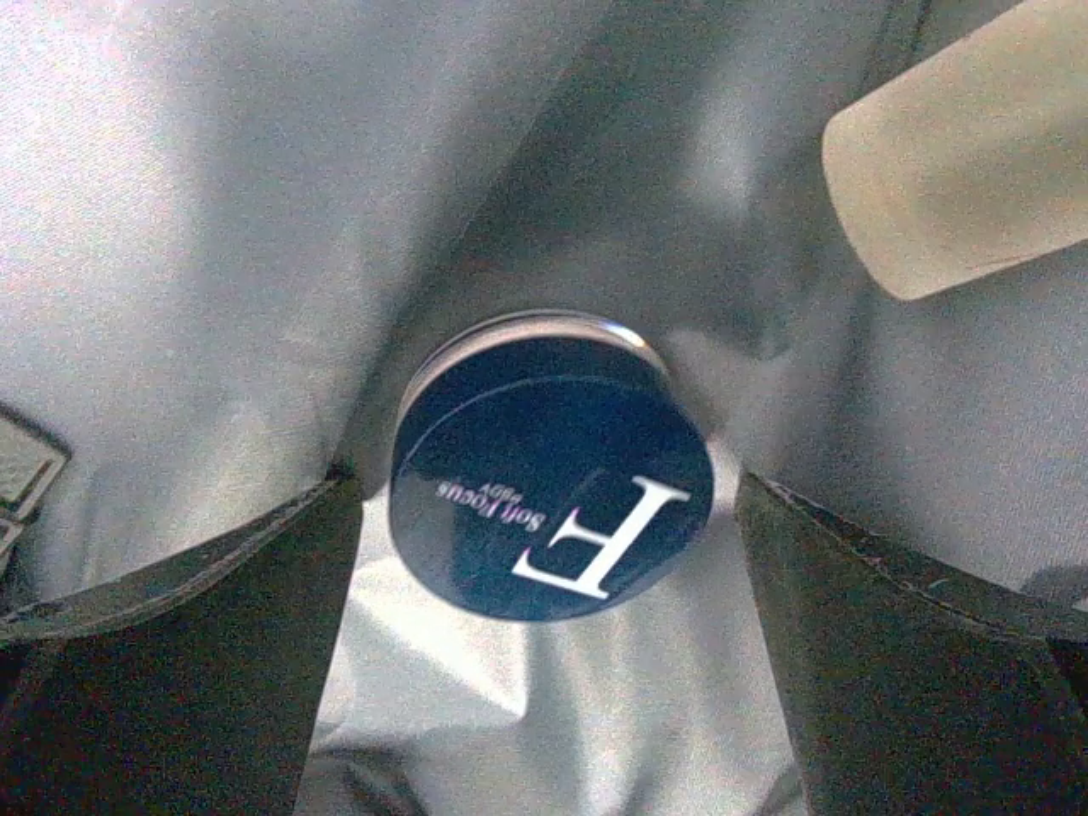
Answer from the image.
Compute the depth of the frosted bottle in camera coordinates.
10.2 centimeters or so.
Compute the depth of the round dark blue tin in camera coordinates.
12.9 centimeters or so.
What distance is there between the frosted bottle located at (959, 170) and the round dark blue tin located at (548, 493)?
That's roughly 8.8 centimeters.
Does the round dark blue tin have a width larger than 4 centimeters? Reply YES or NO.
YES.
